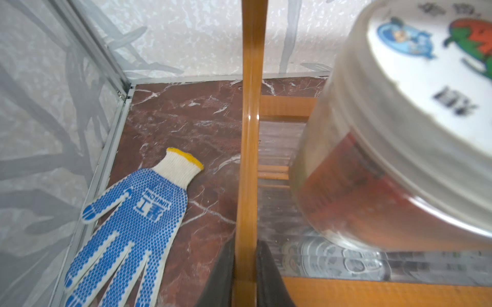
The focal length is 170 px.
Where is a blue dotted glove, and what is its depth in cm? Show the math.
Pixel: (127, 220)
Edges: (81, 213), (171, 245)
Apparent span = √((171 - 81)² + (245 - 213)²) = 96 px
Real span ≈ 14.1 cm
Depth = focal length × real span / apparent span = 170 × 14.1 / 96 = 25.0 cm
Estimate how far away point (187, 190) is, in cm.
27.4
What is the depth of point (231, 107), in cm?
35.6
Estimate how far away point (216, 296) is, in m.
0.059
